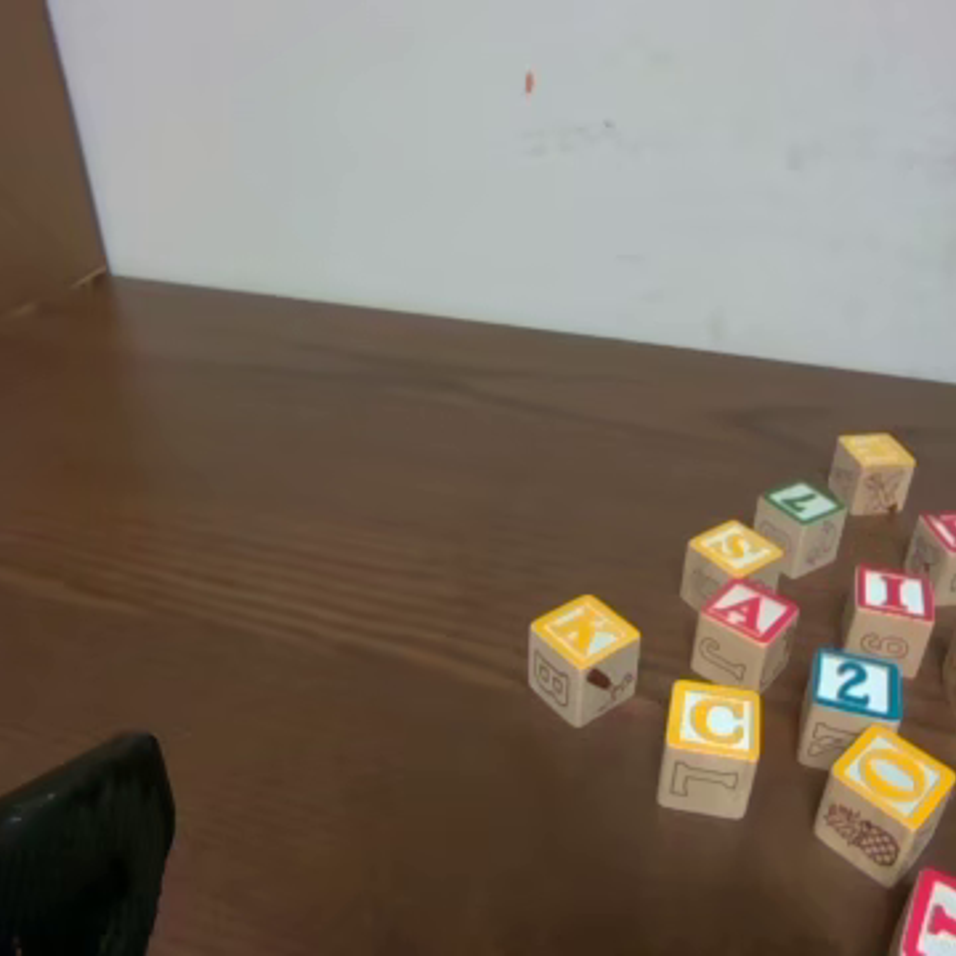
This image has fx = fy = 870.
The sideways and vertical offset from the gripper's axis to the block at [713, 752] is 4.2 cm right and 12.2 cm down.
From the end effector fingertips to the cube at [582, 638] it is 21.5 cm.
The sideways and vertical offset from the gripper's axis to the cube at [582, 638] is 0.1 cm right and 11.5 cm down.
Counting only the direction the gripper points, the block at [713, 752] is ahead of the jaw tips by 13.3 cm.
